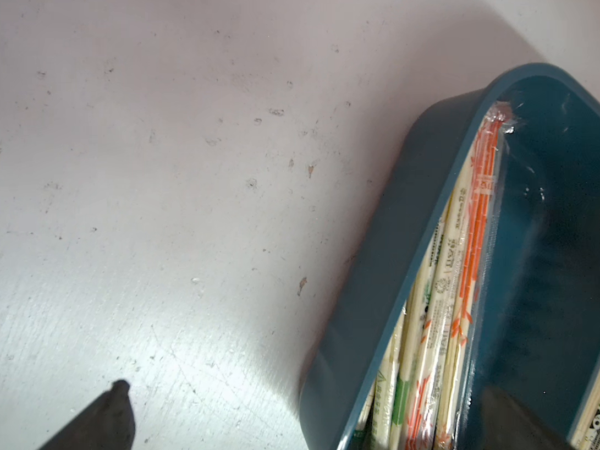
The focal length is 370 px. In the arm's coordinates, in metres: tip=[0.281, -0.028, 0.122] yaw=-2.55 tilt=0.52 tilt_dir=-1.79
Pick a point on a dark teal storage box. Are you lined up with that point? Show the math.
Dark teal storage box: at (577, 197)
Going straight down, the gripper lands at: (221, 283)
Error right in the picture ~ 0.247 m
Error up in the picture ~ 0.036 m
Picture right, in the arm's axes = (cos(yaw), sin(yaw)) = (cos(-2.55), sin(-2.55)) = (-0.830, -0.558)
Picture up, in the arm's axes = (-sin(yaw), cos(yaw)) = (0.558, -0.830)
Move = error right * picture right + error up * picture up = 0.247 * (-0.830, -0.558) + 0.036 * (0.558, -0.830) = (-0.185, -0.168) m
Goal = tip + move = (0.281, -0.028) + (-0.185, -0.168) = (0.096, -0.196) m
Length of the move = sqrt((-0.185)**2 + (-0.168)**2) = 0.250 m
Lined up (within 0.02 m)? 0.250 >= 0.02, so no
